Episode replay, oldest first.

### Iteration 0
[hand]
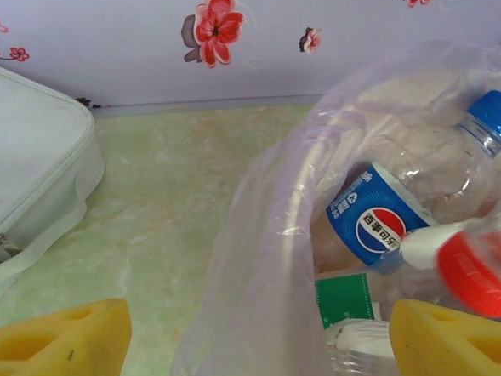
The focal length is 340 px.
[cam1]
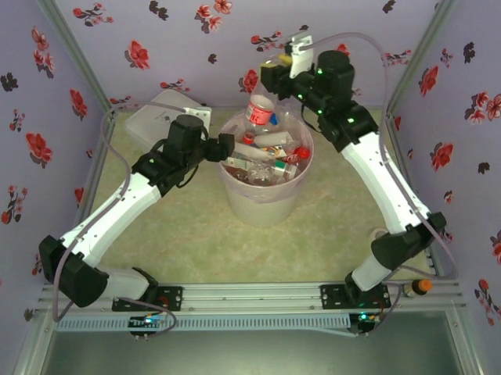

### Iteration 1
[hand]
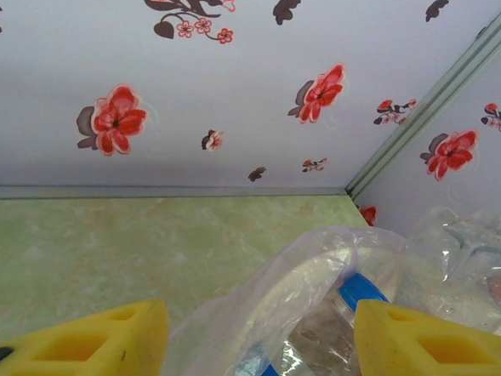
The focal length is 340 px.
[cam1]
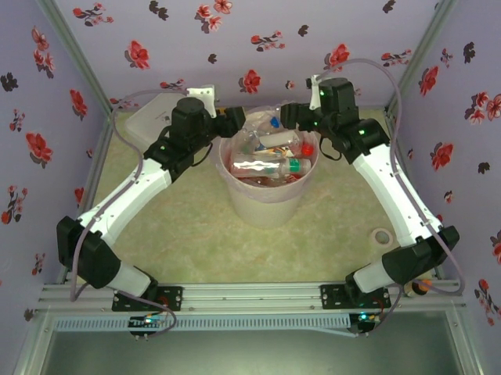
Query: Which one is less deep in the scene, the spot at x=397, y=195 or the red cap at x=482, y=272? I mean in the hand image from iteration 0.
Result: The red cap at x=482, y=272
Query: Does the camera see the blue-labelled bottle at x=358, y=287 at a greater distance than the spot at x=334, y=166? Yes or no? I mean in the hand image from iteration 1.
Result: No
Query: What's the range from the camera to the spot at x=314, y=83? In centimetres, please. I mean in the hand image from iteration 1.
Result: 55.2 cm
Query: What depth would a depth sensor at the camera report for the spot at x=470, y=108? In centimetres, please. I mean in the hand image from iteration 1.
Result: 64.7 cm
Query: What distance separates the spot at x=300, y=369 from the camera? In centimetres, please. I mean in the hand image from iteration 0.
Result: 8.3 cm
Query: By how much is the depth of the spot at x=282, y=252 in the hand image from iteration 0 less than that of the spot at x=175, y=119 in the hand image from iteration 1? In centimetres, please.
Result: 40.1 cm
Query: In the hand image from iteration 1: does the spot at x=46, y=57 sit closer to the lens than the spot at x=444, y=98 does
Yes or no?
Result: Yes
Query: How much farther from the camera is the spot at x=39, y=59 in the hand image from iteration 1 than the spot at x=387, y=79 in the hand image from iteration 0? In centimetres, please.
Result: 21.7 cm
